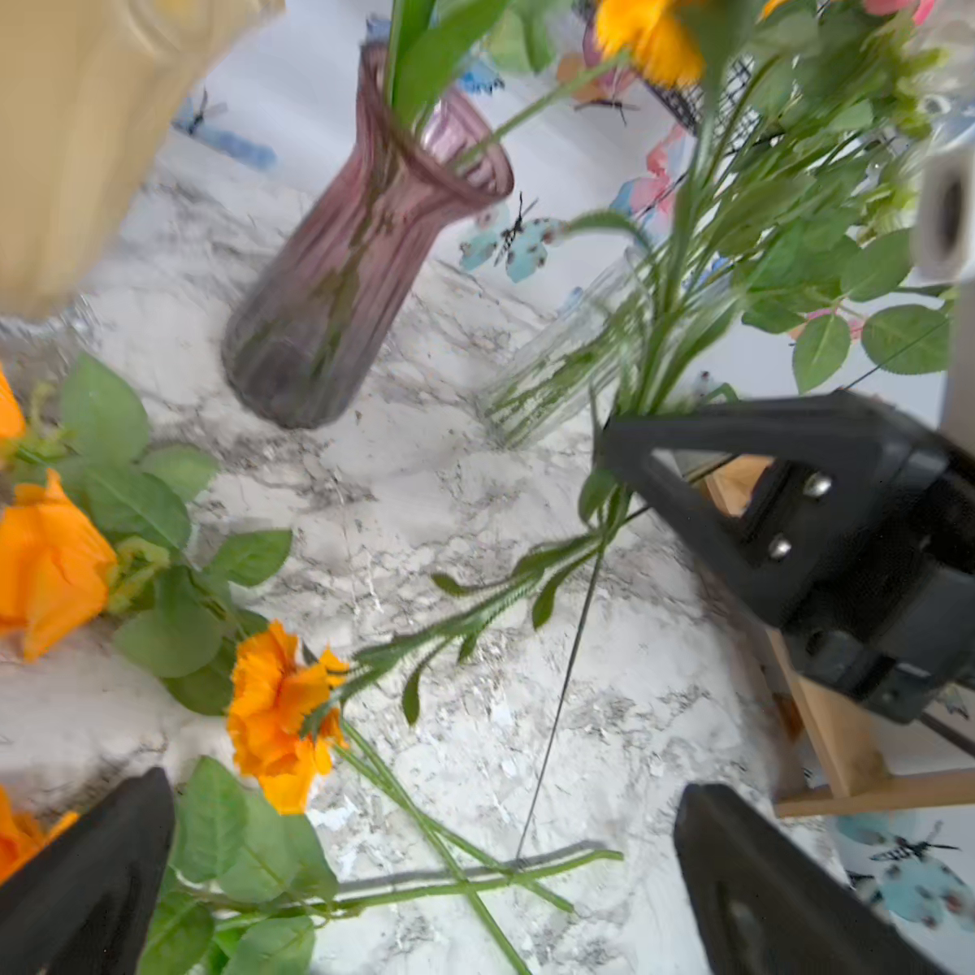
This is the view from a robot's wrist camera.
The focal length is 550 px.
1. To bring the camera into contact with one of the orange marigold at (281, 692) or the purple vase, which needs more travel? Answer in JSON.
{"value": "the purple vase"}
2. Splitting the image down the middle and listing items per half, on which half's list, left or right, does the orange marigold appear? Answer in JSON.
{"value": "left"}
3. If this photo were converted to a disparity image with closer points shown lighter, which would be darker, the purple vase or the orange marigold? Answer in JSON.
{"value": "the purple vase"}
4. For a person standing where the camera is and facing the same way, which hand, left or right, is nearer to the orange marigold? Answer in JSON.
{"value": "left"}
